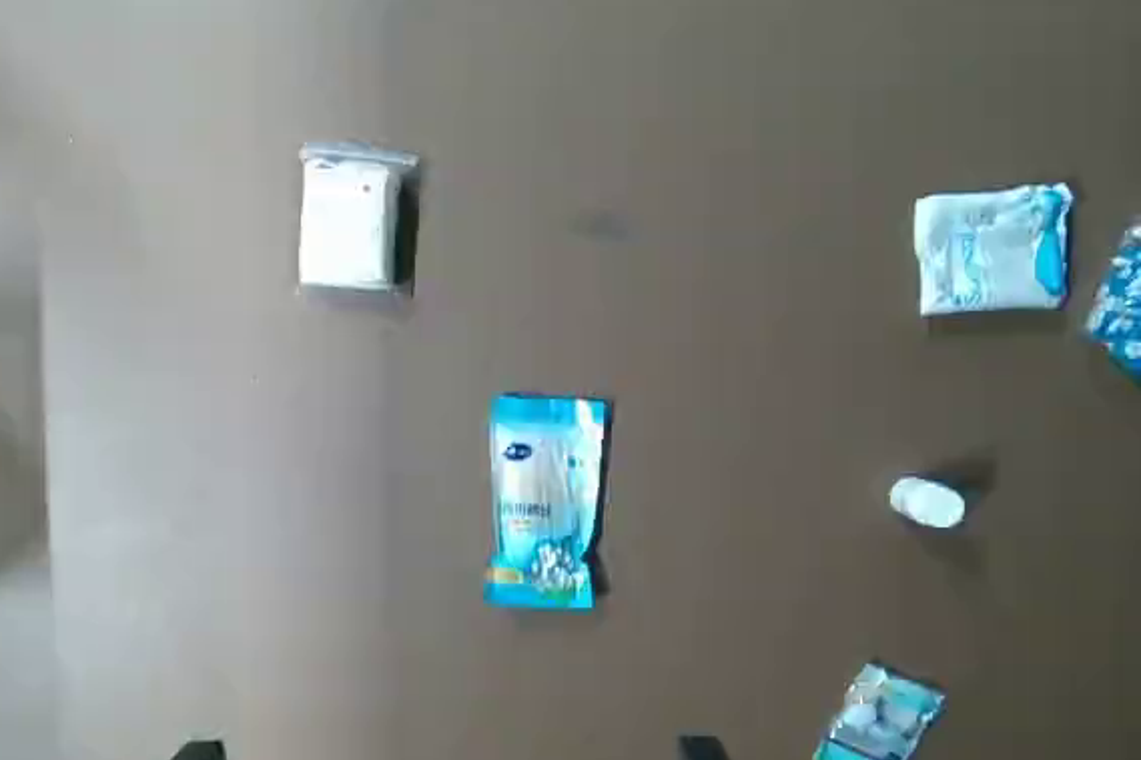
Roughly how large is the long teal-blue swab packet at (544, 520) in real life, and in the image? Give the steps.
Physical span: about 17.2 cm
Opposite edges: (540, 606), (550, 398)
Span in pixels = sqrt((550 - 540)^2 + (606 - 398)^2) = 208 px
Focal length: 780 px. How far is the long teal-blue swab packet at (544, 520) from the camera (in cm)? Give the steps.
Depth = focal length * physical span / span in pixels = 780 * 17.2 / 208 = 64.5 cm
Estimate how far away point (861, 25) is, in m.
0.58
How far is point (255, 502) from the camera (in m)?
0.66
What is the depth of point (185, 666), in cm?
68.9
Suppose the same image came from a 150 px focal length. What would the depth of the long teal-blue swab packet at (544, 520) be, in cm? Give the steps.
Depth = focal length * physical span / span in pixels = 150 * 17.2 / 208 = 12.4 cm
